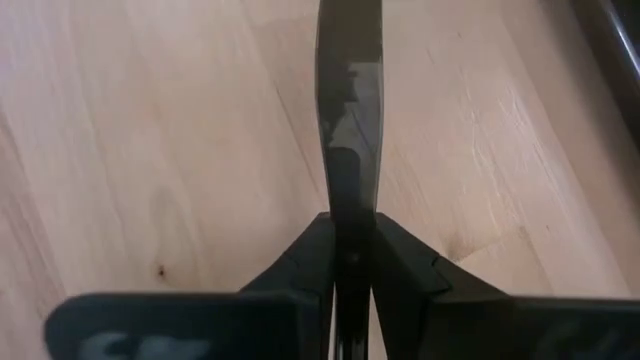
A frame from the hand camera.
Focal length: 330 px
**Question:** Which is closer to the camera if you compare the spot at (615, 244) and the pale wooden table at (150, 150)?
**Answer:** Going with the pale wooden table at (150, 150).

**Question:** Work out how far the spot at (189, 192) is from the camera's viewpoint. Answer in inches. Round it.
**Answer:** It's about 5 inches away.

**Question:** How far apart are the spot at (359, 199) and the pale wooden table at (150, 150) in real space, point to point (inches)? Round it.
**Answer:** Roughly 3 inches in a straight line.

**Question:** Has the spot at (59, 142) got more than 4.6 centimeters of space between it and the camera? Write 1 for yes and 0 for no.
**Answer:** 1

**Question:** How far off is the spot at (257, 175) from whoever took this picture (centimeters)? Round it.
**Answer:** Depth: 13 centimeters.

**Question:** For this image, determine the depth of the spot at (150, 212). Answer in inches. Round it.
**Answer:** I'd estimate 5 inches.

